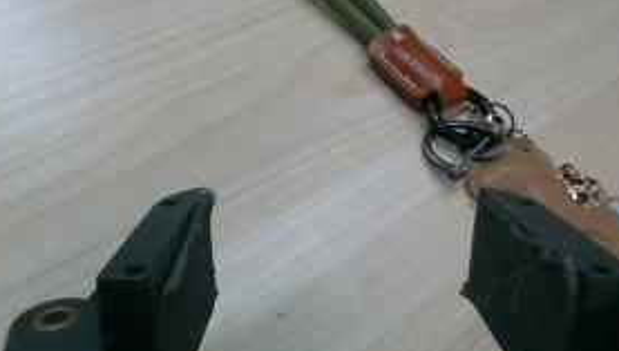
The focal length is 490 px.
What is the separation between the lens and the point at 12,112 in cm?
16.0

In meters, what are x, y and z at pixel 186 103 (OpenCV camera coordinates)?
(-0.044, -0.025, 0.173)

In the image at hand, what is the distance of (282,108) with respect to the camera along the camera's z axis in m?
0.18

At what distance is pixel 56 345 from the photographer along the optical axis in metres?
0.06

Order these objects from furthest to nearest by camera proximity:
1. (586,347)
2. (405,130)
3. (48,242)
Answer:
1. (405,130)
2. (48,242)
3. (586,347)

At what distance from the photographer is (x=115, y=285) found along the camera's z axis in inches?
2.62

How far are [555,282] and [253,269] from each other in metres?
0.09

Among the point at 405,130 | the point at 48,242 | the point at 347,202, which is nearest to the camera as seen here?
the point at 48,242

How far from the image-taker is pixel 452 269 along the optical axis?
0.491 ft

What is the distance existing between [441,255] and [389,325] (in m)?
0.03

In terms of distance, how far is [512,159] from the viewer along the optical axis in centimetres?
16.9

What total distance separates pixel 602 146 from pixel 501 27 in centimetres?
7.0

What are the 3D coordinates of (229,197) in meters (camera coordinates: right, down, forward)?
(-0.025, 0.007, 0.153)

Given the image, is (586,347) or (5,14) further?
(5,14)

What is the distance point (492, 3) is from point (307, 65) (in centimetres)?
10.4

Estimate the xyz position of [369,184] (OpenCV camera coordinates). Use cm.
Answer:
(2.0, 0.3, 16.4)

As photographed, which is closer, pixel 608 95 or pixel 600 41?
pixel 608 95

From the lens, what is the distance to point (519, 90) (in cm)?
20.0

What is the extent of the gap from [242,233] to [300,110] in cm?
5.5

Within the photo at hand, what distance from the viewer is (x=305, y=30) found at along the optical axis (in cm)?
20.4

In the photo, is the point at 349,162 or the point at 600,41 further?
the point at 600,41

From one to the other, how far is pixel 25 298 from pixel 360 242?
95 millimetres

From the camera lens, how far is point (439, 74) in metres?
0.18
